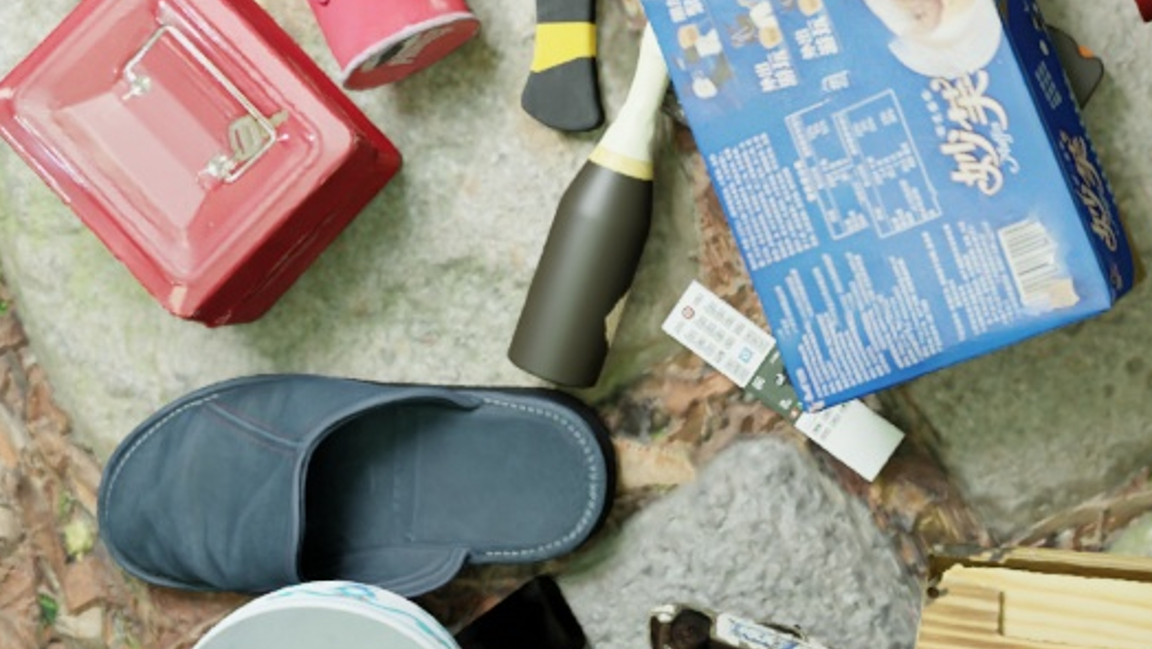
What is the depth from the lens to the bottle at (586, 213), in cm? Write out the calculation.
Edges: (653, 33), (533, 377)
Physical size parallel to the image plane ≈ 17.3 cm
Size in pixels = √((653 − 533)² + (377 − 33)²) = 364 px
Focal length ≈ 2020 px
Depth = focal length × physical size ÷ size in pixels = 2020 × 17.3 ÷ 364 = 96.0 cm
